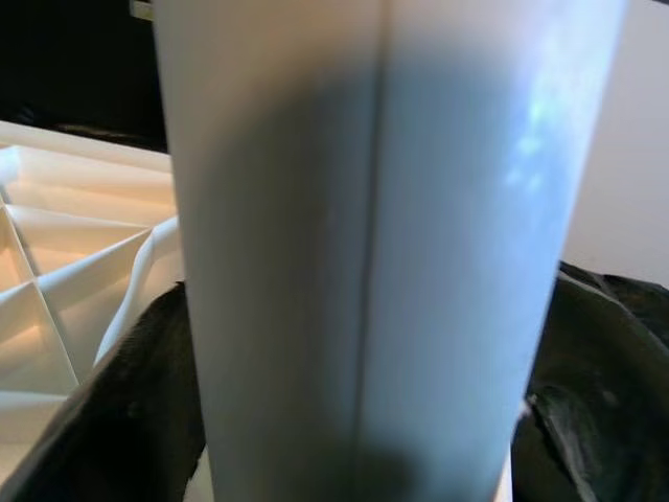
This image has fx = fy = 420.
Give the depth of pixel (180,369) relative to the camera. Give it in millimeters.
63 mm from the camera.

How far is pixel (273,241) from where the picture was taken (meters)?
Close to 0.052 m.

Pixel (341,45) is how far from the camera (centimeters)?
It's 4.2 cm away.

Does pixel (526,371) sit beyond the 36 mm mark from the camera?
Yes

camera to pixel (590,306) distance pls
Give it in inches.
2.5 in or so.

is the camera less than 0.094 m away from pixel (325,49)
Yes

